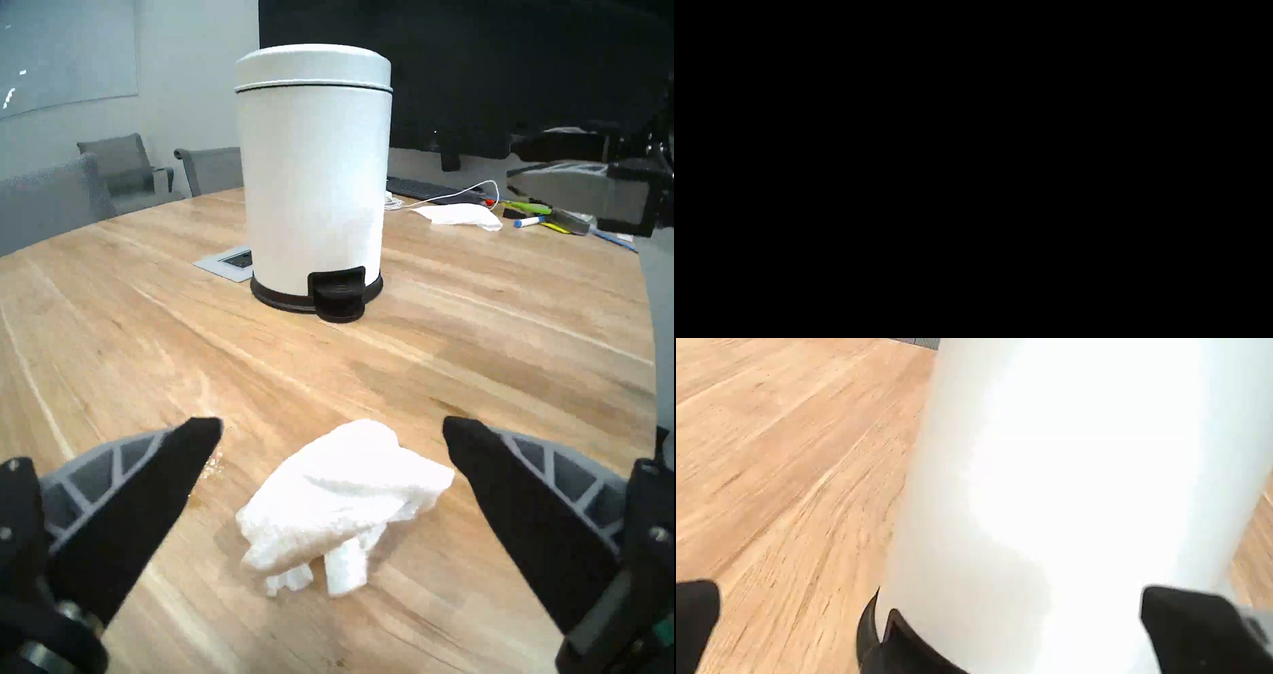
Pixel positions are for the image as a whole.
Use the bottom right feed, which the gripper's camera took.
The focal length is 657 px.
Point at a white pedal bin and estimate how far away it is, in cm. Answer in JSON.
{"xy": [1113, 473], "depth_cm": 24.9}
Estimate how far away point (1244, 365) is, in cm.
23.3
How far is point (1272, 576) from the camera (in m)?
0.56
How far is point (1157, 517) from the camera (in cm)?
25.3
